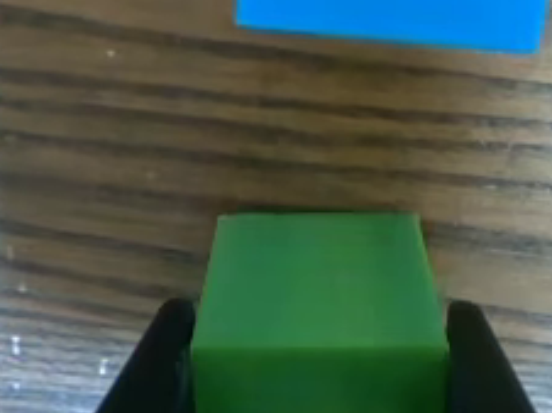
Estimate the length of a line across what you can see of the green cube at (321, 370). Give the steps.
Physical span ≈ 2.5 cm
Edge pixels: (194, 370), (445, 370)
Span in the image = 445 − 194 = 251 px
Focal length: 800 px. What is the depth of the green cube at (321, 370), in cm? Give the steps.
Distance from the camera = focal length × physical span / span in the image = 800 × 2.5 / 251 = 8.0 cm
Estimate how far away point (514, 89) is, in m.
0.096
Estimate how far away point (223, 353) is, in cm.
7.9
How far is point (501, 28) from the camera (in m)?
0.066
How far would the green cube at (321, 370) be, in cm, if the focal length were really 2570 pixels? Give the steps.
Distance from the camera = focal length × physical span / span in the image = 2570 × 2.5 / 251 = 25.6 cm
